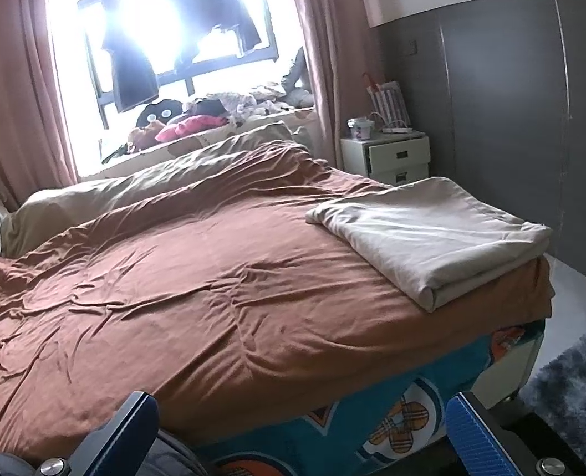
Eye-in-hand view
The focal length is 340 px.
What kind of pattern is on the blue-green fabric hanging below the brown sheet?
Large printed round shapes

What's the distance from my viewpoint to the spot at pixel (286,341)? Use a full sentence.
Seen from the camera, the spot at pixel (286,341) lies at a depth of 41 cm.

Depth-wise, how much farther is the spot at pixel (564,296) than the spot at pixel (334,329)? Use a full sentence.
Relative to the camera, the spot at pixel (564,296) is deeper than the spot at pixel (334,329) by 54 cm.

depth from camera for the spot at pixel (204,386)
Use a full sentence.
Along the camera's viewing axis, the spot at pixel (204,386) is 37 cm out.

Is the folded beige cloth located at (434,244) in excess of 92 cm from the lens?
Nope

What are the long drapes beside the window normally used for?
Blocking light and giving privacy

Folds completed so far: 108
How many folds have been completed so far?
108 folds

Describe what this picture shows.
A bedroom with a brown-sheeted bed, a folded pale cloth lying on it, a bright window with clothes hanging in front, and two gripper fingers at the bottom edge.

